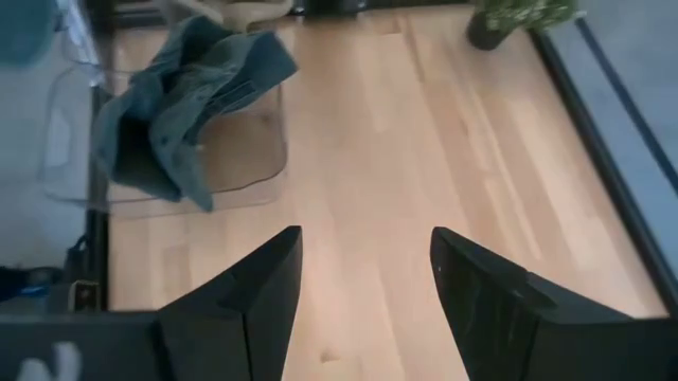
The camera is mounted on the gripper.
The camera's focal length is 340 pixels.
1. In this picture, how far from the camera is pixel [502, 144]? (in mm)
541 millimeters
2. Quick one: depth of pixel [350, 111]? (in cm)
54.0 centimeters
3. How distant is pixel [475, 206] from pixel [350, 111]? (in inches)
9.4 inches
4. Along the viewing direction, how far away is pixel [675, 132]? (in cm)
166.0 centimeters
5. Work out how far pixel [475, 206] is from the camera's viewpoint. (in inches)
19.7 inches
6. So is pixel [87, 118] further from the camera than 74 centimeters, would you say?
no
